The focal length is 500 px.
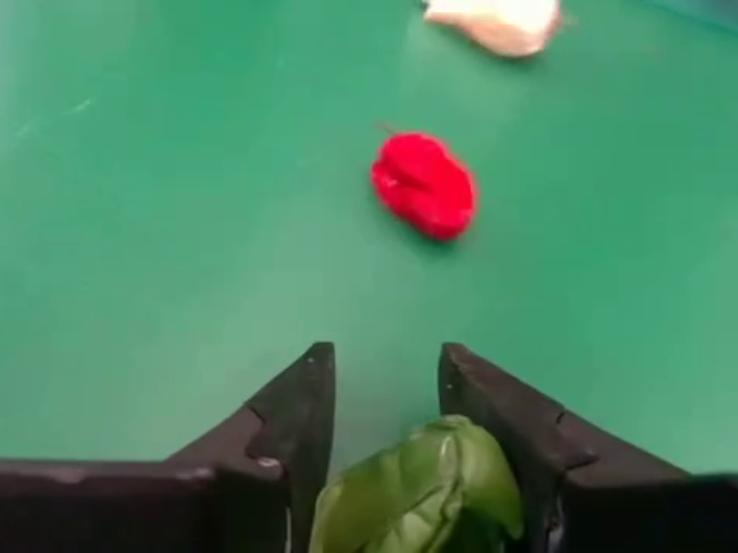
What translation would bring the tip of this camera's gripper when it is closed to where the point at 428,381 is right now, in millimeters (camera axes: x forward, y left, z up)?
(24, -15, -8)

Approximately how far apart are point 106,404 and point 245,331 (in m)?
0.037

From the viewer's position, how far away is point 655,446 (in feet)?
0.452

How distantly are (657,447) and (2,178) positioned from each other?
202 mm

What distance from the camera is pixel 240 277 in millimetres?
140

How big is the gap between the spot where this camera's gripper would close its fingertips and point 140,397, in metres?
0.054

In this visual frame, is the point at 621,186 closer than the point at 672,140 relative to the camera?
Yes

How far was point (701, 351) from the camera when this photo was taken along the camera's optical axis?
0.166m

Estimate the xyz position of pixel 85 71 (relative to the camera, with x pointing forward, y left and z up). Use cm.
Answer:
(18.4, 11.0, 8.0)

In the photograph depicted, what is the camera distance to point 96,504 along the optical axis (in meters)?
0.033

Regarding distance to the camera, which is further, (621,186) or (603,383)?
(621,186)

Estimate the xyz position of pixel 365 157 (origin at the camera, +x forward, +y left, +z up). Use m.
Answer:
(0.191, 0.002, 0.045)

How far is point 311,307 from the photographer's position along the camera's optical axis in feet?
0.457

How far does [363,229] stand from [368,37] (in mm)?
139

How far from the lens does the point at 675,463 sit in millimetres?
136

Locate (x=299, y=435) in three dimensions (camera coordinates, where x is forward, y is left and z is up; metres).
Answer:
(0.067, 0.010, -0.022)

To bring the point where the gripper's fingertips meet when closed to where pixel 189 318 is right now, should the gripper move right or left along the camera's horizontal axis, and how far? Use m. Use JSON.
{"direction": "left", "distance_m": 0.048}

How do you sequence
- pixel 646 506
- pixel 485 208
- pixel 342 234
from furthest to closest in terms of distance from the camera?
pixel 485 208 → pixel 342 234 → pixel 646 506

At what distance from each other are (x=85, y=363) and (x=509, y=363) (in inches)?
4.40

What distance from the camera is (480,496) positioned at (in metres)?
0.073

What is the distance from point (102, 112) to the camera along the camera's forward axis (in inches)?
6.75

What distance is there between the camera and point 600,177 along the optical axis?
0.220 m

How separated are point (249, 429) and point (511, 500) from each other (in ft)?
0.125

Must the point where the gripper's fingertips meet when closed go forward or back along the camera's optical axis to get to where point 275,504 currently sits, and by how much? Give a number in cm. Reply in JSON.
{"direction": "back", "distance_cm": 5.9}

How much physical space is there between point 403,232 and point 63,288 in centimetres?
10.4

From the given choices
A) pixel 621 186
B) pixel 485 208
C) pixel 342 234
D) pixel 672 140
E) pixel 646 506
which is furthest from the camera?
pixel 672 140

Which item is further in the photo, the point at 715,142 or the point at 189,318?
the point at 715,142
